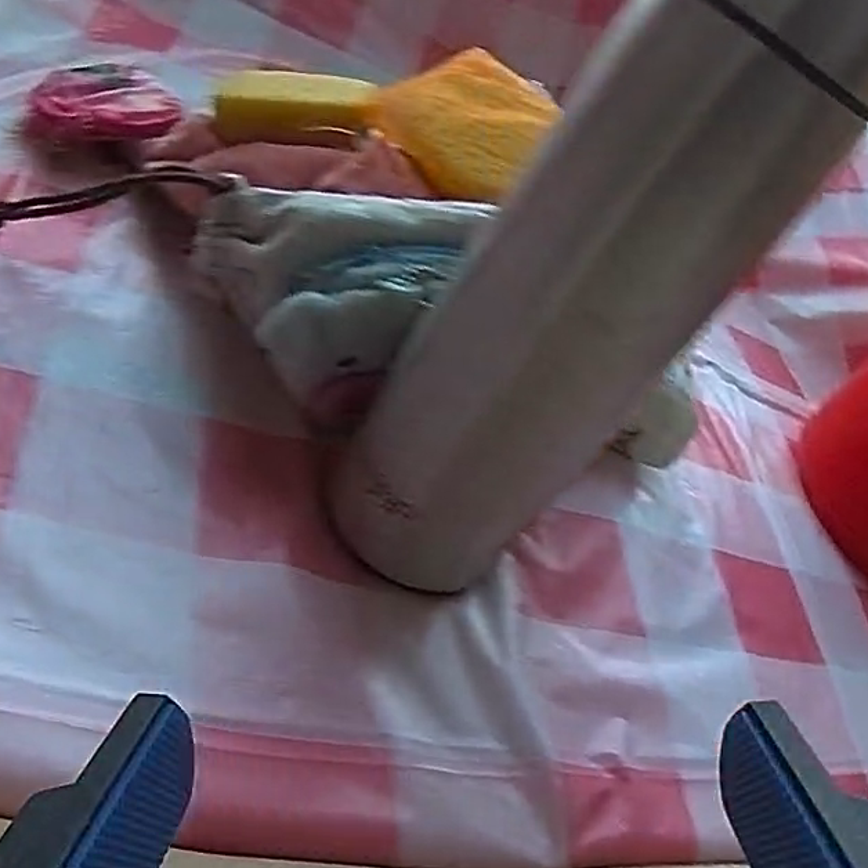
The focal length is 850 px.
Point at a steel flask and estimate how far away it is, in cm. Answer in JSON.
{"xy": [610, 246], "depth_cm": 18.4}
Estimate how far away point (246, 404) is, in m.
0.284
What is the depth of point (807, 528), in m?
0.424
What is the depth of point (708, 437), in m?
0.432
